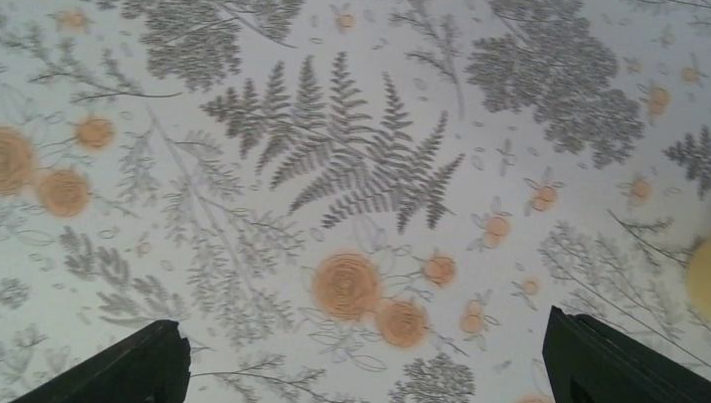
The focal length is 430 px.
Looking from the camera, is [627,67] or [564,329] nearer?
[564,329]

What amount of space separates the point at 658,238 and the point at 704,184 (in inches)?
1.81

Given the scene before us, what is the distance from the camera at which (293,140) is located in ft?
0.840

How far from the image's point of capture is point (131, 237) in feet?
0.834

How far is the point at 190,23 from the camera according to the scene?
0.830ft

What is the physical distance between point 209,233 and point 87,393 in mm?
194

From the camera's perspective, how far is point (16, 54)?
0.250 m

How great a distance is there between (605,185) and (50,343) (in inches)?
13.67

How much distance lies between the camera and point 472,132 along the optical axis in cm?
25.9

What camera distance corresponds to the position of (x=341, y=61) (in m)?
0.256

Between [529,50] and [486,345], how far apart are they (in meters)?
0.184

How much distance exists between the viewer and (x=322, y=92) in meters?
0.256

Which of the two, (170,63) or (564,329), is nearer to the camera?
(564,329)

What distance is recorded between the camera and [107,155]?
0.830 ft

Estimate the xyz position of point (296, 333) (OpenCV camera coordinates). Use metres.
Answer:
(-0.035, 0.079, 0.258)

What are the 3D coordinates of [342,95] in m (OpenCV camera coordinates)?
(-0.008, -0.064, 0.256)

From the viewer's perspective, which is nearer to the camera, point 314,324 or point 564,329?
point 564,329

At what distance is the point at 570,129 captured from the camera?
0.261m

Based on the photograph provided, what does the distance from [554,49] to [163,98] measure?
240mm

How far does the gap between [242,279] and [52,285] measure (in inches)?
4.33

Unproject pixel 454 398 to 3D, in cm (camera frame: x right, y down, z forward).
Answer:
(6.1, 12.0, 26.1)
